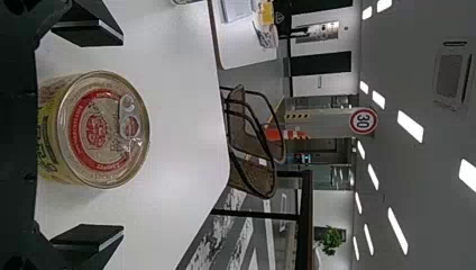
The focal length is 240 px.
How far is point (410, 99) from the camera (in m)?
4.27
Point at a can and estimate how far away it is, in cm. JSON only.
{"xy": [93, 128], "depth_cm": 14.8}
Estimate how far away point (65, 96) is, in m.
0.13
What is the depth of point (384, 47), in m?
5.58
